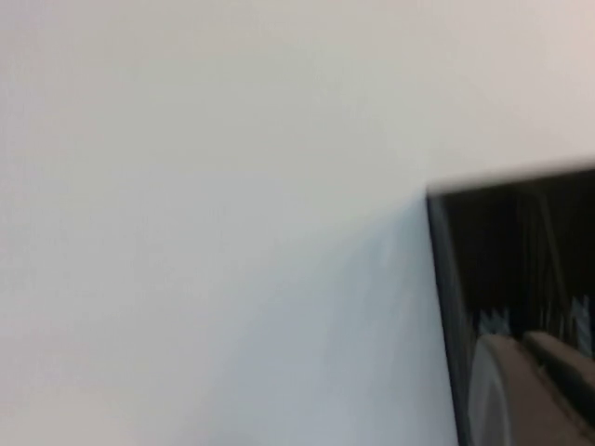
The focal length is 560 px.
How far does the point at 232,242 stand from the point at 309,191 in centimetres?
9.0

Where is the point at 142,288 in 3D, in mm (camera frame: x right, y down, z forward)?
(-150, 57, 557)

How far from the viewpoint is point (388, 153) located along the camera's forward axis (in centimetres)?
55.1

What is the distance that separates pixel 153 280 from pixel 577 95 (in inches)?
17.72

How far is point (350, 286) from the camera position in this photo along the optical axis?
1.804 ft

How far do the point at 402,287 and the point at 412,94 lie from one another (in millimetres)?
189

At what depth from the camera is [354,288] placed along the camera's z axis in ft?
1.80

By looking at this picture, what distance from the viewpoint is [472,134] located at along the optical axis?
55.1 cm

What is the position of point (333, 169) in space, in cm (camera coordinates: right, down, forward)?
(3.9, -6.0, 55.2)

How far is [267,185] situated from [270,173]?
0.01 metres

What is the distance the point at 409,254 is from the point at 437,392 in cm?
13.7

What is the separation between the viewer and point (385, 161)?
21.69 inches

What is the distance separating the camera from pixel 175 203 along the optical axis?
0.56m

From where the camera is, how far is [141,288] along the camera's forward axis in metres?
0.56

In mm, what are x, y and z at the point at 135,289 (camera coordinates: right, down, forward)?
(-157, 58, 557)

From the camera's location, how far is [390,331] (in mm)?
549

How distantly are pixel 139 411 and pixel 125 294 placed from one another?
0.378 feet

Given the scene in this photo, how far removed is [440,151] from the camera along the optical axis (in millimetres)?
547
